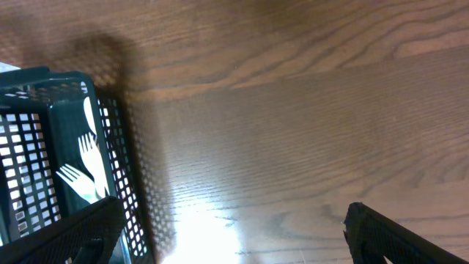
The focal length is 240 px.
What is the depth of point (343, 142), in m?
0.32
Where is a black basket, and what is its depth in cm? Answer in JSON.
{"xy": [42, 94], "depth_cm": 27.2}
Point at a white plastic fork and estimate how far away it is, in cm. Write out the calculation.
Position in the image: (74, 177)
Endpoints: (74, 189), (86, 176)
Span in the image = √((86 - 74)² + (189 - 176)²) = 18 px
Actual span ≈ 2.4 cm
Distance = focal length × actual span / span in the image = 240 × 2.4 / 18 = 32.0 cm
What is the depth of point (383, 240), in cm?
7.3
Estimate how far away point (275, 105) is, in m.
0.32
